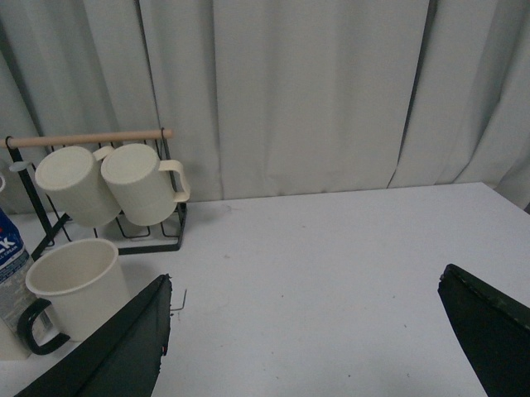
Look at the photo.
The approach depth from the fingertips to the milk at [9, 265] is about 169 mm.
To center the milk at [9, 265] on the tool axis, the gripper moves 259 mm to the left and 143 mm down.
